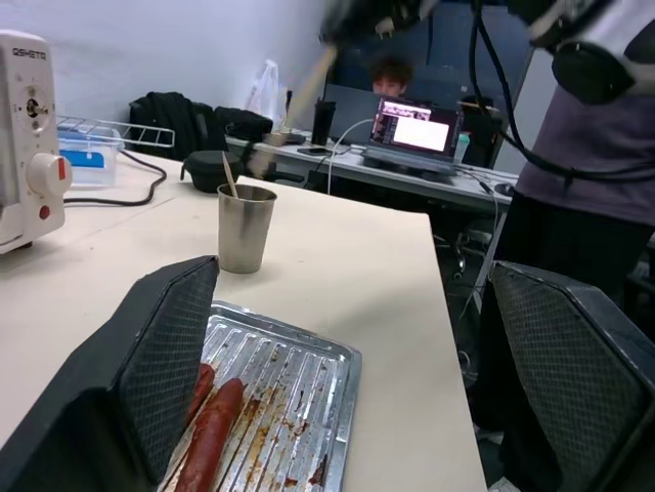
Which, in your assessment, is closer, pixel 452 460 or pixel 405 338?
pixel 452 460

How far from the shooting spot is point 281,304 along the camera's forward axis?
38.6cm

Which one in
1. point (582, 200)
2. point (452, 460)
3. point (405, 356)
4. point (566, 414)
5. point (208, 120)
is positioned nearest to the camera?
point (566, 414)

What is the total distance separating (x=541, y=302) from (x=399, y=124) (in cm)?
155.2

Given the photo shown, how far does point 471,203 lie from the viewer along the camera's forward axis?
4.426 feet

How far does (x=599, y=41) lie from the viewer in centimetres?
28.8

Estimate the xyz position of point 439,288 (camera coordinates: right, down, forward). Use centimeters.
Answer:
(14.2, 4.6, 49.4)

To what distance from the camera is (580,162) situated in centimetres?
85.6

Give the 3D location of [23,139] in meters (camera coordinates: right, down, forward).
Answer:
(-0.252, -0.094, 0.336)

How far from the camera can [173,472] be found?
0.20 meters

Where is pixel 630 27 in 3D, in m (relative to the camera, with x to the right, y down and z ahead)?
(0.216, -0.158, 0.278)

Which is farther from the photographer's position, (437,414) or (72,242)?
(72,242)

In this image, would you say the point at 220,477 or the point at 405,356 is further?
the point at 405,356

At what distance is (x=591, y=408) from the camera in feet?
0.21

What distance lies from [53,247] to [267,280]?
0.720 ft

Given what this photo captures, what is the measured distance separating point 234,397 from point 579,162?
2.966 ft

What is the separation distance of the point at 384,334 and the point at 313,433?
0.474 feet

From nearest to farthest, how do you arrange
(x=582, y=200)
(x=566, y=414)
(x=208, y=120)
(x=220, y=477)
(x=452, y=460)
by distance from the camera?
(x=566, y=414) → (x=220, y=477) → (x=452, y=460) → (x=582, y=200) → (x=208, y=120)

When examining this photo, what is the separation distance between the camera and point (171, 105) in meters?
1.14

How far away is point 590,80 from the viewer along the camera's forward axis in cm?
30.6

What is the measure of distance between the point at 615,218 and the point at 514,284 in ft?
3.11

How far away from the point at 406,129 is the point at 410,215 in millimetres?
832

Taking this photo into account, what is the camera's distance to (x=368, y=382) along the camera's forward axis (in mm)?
304
